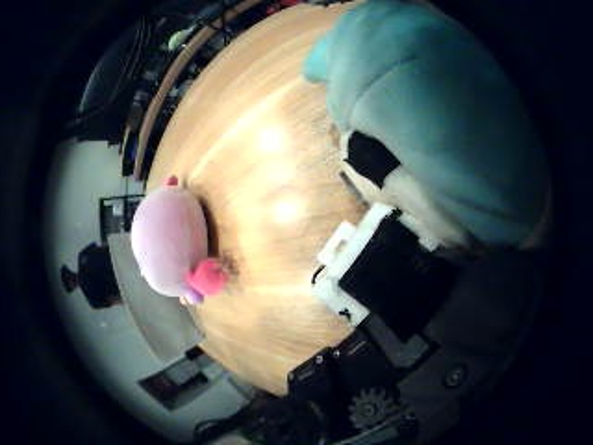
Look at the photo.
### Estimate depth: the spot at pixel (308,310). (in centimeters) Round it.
About 10cm from the camera.

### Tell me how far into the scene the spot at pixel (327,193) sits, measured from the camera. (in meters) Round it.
Around 0.09m.

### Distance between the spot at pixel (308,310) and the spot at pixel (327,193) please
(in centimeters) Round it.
I get 10cm.

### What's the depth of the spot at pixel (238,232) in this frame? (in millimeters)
Approximately 132mm.

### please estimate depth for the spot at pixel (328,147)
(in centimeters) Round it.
It's 8cm away.

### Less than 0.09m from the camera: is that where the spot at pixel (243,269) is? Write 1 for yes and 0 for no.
0

